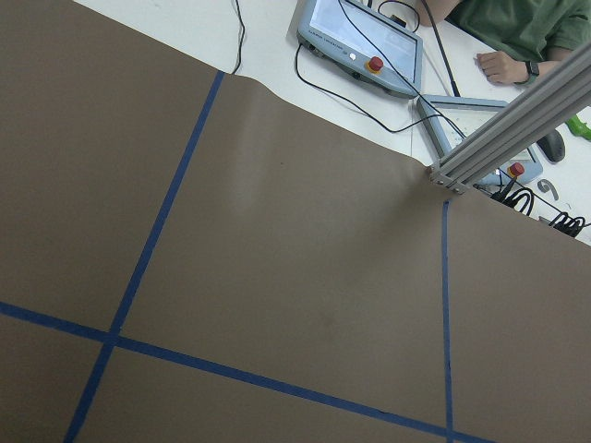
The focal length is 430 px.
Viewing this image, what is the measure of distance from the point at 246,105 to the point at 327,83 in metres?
0.319

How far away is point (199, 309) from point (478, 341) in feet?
1.272

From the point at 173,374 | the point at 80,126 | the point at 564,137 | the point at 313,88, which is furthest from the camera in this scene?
the point at 564,137

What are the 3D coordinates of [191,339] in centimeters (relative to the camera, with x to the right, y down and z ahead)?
(-10.6, 11.7, 43.7)

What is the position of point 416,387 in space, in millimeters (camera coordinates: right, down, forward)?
(145, 198, 520)

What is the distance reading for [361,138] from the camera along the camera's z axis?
0.676 meters

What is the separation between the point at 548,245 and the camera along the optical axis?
761 mm

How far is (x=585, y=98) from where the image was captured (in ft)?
1.730

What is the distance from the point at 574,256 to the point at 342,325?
0.527 metres

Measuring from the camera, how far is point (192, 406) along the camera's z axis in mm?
410

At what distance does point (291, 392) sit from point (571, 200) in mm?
943

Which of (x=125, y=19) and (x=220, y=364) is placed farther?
(x=125, y=19)

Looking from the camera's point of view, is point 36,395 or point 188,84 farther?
point 188,84

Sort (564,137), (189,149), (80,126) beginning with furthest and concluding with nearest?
(564,137) → (189,149) → (80,126)

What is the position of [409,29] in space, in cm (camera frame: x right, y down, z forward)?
(29.1, -50.1, 110.1)

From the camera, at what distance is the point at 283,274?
0.513m

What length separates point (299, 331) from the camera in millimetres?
490

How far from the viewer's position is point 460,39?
1185 mm

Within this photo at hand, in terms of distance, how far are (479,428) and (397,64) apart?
0.741m

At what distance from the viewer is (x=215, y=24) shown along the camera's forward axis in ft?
2.663

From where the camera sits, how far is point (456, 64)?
3.665ft

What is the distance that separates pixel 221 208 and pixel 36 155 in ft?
0.665

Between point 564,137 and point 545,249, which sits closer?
point 545,249
